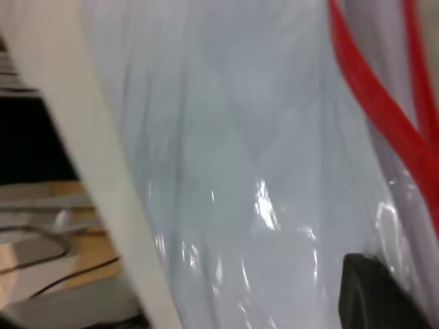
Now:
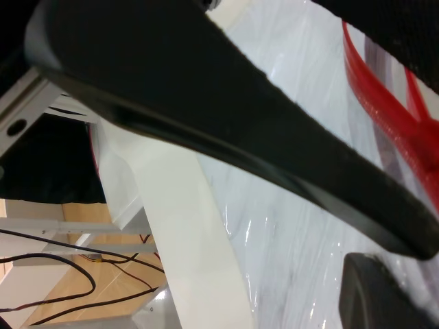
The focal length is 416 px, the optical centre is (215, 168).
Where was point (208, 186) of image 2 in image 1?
[99, 80]
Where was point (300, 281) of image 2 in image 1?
[187, 134]
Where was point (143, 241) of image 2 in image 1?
hidden
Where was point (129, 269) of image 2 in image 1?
hidden
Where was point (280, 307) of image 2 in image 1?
[178, 169]
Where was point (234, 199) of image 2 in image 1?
[122, 81]
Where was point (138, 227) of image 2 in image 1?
hidden
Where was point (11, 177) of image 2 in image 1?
out of view
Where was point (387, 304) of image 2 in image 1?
on the gripper
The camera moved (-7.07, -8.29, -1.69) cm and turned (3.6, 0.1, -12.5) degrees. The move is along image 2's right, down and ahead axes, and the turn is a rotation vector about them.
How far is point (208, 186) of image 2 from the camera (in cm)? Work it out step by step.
In image 1: (99, 80)
Lens distortion: small
With the camera's turn undone = (99, 80) rotated by (-3.6, -0.1, 12.5) degrees = (118, 84)
Shift in y = 84 − 186 = -102 px
Pixels from centre = 84 − 168 = -84 px
Depth = (focal length × move down − pixels from centre × move ahead) / shift = (416 × (-8.29) − (-84) × (-1.69)) / (-102) = (-3448.64 − 141.96) / (-102) = -3590.6 / (-102) = 35.2 cm
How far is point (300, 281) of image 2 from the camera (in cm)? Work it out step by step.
In image 1: (187, 134)
Lens distortion: small
With the camera's turn undone = (187, 134) rotated by (-3.6, -0.1, 12.5) degrees = (192, 155)
Shift in y = 155 − 281 = -126 px
Pixels from centre = 155 − 168 = -13 px
Depth = (focal length × move down − pixels from centre × move ahead) / shift = (416 × (-8.29) − (-13) × (-1.69)) / (-126) = (-3448.64 − 21.97) / (-126) = -3470.61 / (-126) = 27.5 cm
